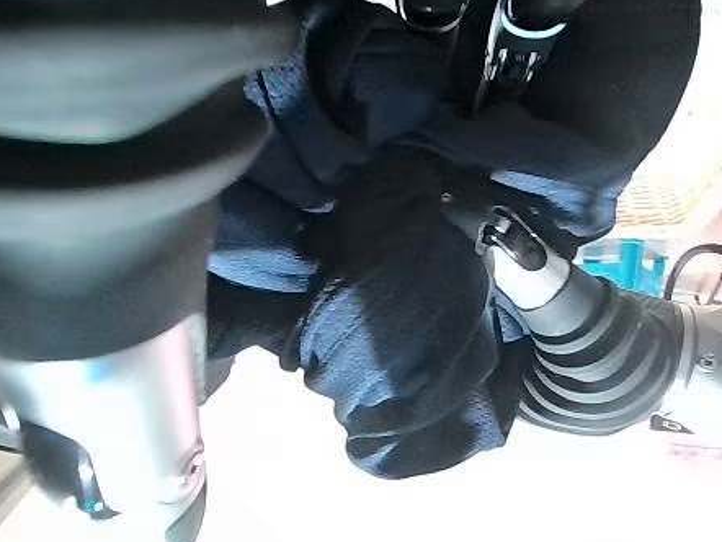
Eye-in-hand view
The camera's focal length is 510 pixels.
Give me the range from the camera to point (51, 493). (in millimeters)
about 99 millimeters
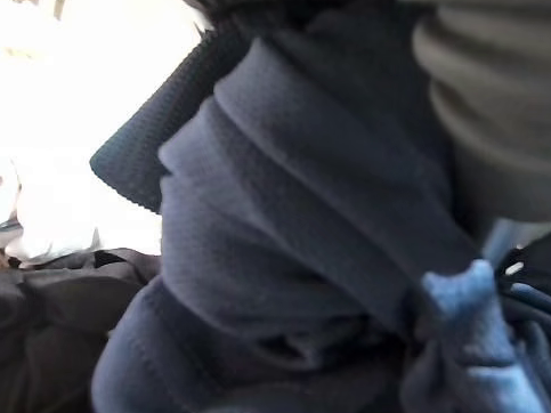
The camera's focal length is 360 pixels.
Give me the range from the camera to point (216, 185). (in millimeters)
about 69 millimeters
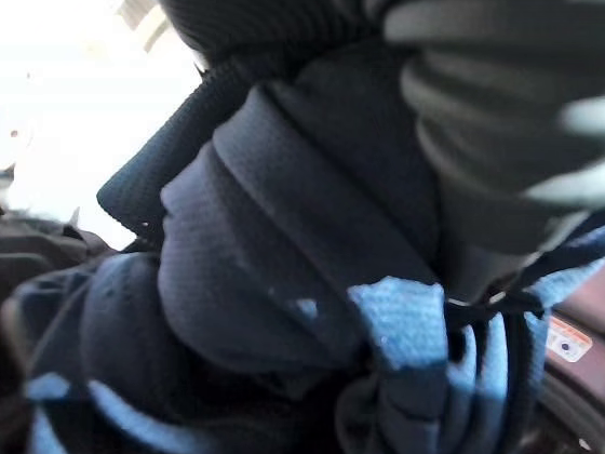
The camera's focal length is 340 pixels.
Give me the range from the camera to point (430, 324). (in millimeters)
about 65 millimeters
